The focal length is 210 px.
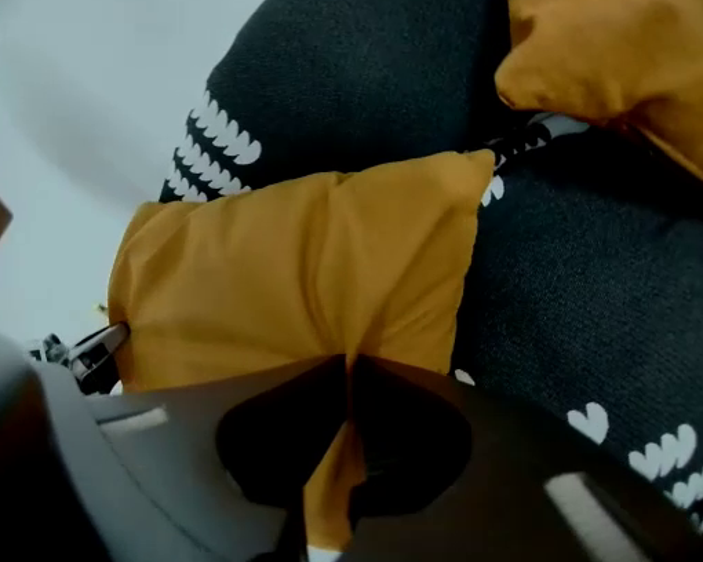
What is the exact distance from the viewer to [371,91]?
0.511 ft

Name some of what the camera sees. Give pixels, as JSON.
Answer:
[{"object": "fabric", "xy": [301, 285]}]

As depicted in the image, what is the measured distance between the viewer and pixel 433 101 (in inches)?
6.13

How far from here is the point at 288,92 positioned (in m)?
0.160

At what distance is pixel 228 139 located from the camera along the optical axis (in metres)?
0.198

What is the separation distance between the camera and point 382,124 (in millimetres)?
182

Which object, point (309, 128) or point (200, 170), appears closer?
point (309, 128)

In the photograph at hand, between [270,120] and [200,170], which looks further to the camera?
[200,170]

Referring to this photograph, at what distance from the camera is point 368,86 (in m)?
0.152

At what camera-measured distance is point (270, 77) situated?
0.483 ft

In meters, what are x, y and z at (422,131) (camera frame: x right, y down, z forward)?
(0.076, -0.159, 0.184)

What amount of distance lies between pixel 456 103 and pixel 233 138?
0.257 metres

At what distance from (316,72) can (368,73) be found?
5.1 cm

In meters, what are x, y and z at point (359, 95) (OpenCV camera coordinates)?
(0.007, -0.182, 0.160)

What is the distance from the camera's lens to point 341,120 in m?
0.182

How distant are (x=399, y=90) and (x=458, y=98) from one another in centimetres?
6.1

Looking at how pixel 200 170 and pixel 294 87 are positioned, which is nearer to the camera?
pixel 294 87

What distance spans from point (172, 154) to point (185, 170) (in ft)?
0.110
